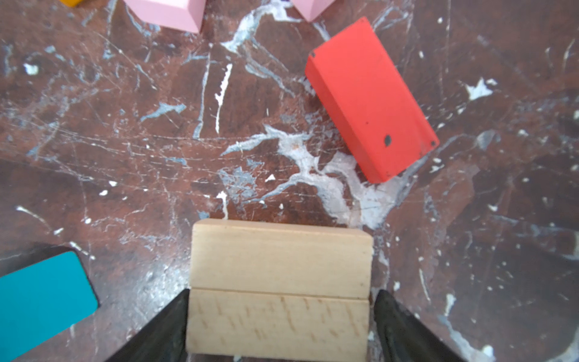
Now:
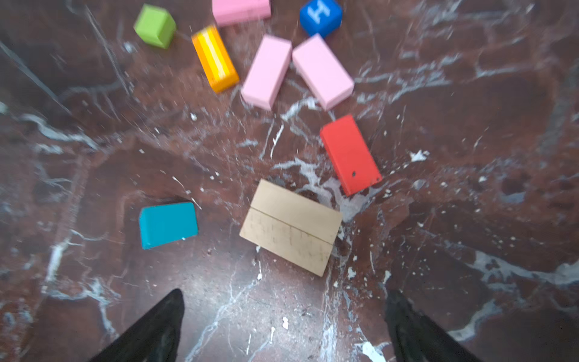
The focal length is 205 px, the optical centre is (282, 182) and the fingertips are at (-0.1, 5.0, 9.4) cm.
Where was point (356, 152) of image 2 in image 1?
[389, 96]
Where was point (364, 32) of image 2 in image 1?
out of view
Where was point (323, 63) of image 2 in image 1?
out of view
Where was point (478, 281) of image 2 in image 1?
out of view
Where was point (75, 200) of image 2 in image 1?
out of view
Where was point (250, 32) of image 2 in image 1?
out of view
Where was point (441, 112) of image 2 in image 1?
[509, 4]
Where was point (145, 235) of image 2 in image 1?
out of view
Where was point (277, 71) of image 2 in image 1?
out of view
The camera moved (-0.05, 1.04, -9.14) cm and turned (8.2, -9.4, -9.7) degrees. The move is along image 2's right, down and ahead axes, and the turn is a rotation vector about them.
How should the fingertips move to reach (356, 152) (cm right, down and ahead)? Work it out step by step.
In image 1: (389, 96)
Lens distortion: small
Without the rotation = (389, 96) rotated by (-8.2, 9.4, 9.7) degrees = (442, 144)
Parallax in x = 442 - 356 = 86 px
Pixels from centre = 442 - 282 = 160 px
Depth = (focal length × move right - pixels from centre × move ahead) / parallax = (205 × (-0.05) - 160 × (-9.14)) / 86 = (-10.25 - (-1462.4)) / 86 = 1452.15 / 86 = 16.9 cm
Right of the camera ≈ 6.1 cm
Down from the camera ≈ -2.3 cm
Offset = (right, down, depth) - fingertips = (6.1, -2.3, 16.9) - (-0.1, 5.0, 9.4) = (6.2, -7.3, 7.5) cm
Between the fingers? no
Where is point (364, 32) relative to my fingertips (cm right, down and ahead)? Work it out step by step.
In image 1: out of view, so can't triangulate
Depth by eye ≈ 20.4 cm
Right of the camera ≈ 8.2 cm
Down from the camera ≈ -14.0 cm
Offset = (right, down, depth) - fingertips = (8.2, -14.0, 20.4) - (-0.1, 5.0, 9.4) = (8.3, -19.0, 11.0) cm
Between the fingers? no
